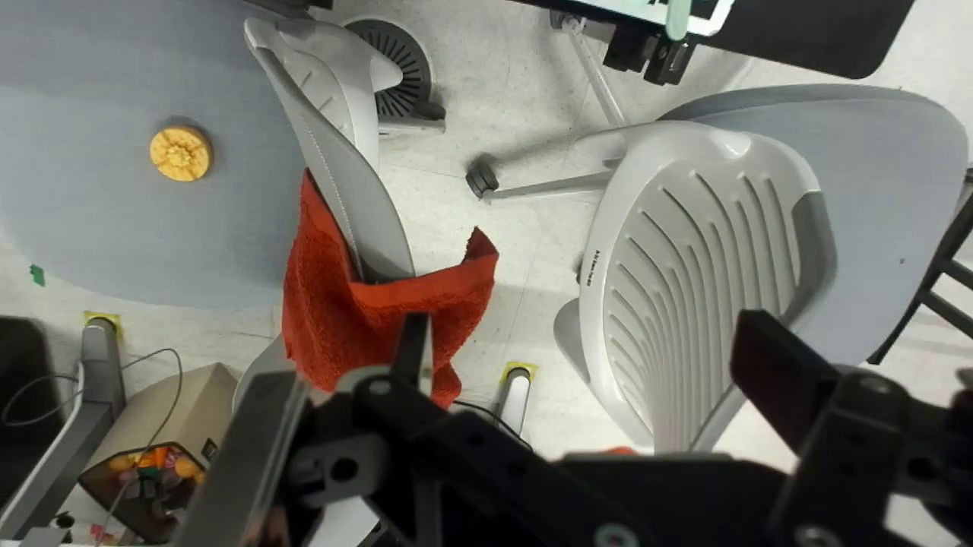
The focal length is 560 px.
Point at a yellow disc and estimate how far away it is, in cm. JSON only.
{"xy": [180, 153], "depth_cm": 72.9}
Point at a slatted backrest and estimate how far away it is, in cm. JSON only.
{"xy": [684, 265], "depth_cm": 57.8}
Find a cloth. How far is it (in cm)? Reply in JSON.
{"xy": [380, 312], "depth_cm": 35.6}
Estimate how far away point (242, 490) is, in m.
0.09
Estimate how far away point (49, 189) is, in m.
0.75
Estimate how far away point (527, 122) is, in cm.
121.1
